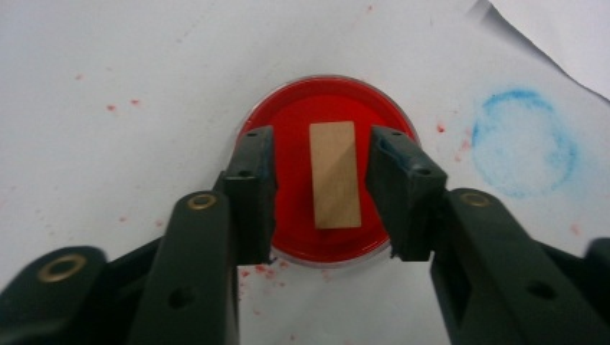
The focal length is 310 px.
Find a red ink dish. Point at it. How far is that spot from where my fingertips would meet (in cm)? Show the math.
Where the fingertips would meet: at (319, 159), depth: about 10.8 cm
Red ink dish: at (327, 98), depth: about 13.3 cm
Ahead = object depth - fingertip depth = 13.3 - 10.8 = 2.5 cm
Right of the fingertips: about 0.5 cm
Down from the fingertips: about -2.7 cm
Distance = sqrt(ahead^2 + right^2 + down^2) = sqrt(2.5^2 + 0.5^2 + (-2.7)^2) = 3.7 cm
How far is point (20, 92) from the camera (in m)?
0.153
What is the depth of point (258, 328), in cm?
13.4
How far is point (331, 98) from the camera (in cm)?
13.3
